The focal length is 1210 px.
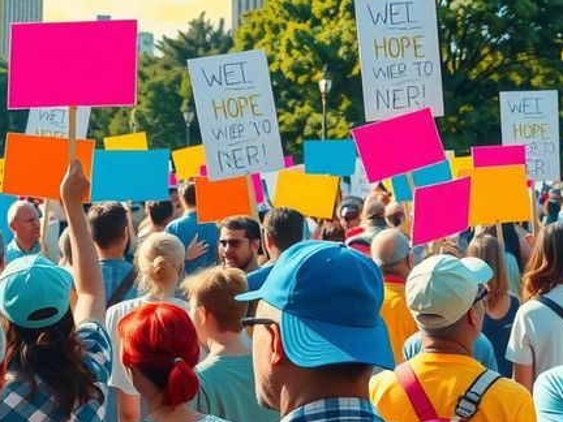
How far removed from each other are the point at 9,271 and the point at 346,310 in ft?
5.31

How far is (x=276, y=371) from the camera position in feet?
8.15

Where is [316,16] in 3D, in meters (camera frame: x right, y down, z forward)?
(1.39, -7.84, 48.68)

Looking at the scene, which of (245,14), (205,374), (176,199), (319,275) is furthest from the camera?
(245,14)

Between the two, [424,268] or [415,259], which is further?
[415,259]

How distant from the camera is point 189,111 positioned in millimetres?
55362

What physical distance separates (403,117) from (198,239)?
2.05 meters

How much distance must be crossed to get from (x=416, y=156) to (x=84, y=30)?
3.65 metres

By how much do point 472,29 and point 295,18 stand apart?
961 centimetres

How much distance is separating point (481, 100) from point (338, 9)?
673 centimetres

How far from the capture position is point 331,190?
38.7 ft

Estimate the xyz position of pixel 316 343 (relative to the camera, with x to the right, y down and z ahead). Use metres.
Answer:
(0.07, 0.26, 2.43)

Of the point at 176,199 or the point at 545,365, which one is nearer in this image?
the point at 545,365

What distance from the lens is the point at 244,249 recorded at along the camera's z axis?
305 inches

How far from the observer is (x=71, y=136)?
6.01m

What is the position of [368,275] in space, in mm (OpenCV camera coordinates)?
(181, 134, 2537)

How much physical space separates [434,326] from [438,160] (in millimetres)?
5966

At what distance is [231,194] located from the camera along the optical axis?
34.2 feet

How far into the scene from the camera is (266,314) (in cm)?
274

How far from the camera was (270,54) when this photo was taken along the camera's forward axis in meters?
50.2

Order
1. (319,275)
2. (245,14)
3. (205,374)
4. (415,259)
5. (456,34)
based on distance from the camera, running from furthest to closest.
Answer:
(245,14)
(456,34)
(415,259)
(205,374)
(319,275)

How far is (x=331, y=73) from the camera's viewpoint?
146 ft

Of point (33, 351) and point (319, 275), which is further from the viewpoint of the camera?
point (33, 351)
